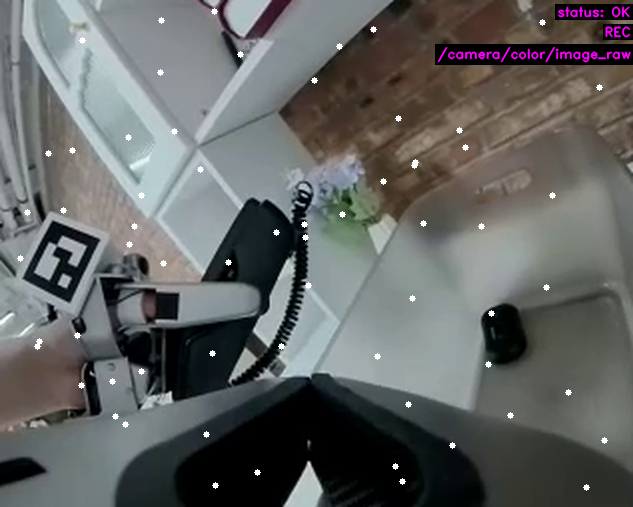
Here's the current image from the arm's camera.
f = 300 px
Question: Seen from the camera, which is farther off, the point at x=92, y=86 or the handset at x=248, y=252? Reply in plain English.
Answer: Ranking the point at x=92, y=86 and the handset at x=248, y=252 by depth, the farther comes out as the point at x=92, y=86.

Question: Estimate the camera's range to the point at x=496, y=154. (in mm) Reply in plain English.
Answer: The camera sees the point at x=496, y=154 at a depth of 510 millimeters.

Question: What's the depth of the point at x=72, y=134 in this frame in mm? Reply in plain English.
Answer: The range from the camera to the point at x=72, y=134 is 1308 millimeters.

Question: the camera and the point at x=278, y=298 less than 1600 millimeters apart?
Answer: yes

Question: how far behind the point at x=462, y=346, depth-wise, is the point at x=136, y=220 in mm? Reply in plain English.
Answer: Seen from the camera, the point at x=136, y=220 lies further off than the point at x=462, y=346 by about 1037 millimeters.

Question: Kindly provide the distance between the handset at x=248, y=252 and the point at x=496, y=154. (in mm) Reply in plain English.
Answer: The direct distance between the handset at x=248, y=252 and the point at x=496, y=154 works out to 514 millimeters.

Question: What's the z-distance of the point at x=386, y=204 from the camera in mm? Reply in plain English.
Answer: In camera coordinates, the point at x=386, y=204 has a depth of 698 millimeters.

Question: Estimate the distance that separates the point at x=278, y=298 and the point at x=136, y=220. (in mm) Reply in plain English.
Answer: Measured point to point, the point at x=278, y=298 and the point at x=136, y=220 are 1110 millimeters apart.

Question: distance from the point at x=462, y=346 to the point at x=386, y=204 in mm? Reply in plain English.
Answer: The real-world distance between the point at x=462, y=346 and the point at x=386, y=204 is approximately 387 millimeters.

